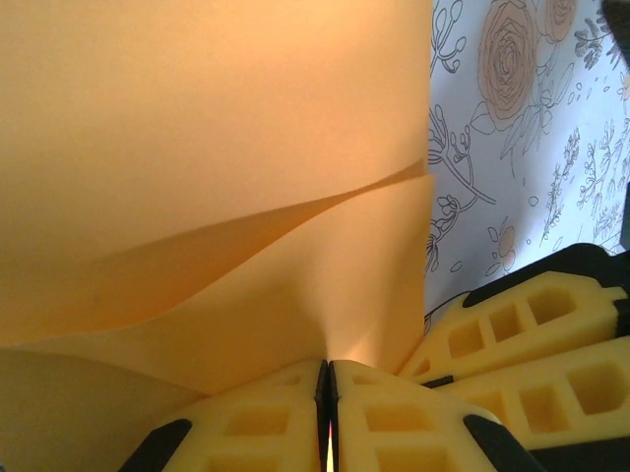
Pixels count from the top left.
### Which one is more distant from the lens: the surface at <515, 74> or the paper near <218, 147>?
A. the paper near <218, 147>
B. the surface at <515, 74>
B

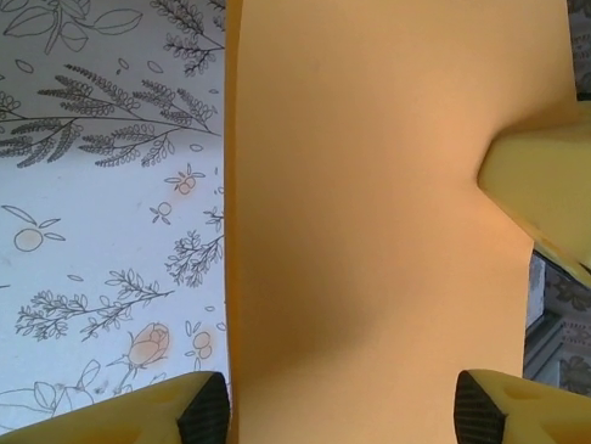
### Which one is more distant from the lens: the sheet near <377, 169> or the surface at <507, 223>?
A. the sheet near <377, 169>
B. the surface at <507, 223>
B

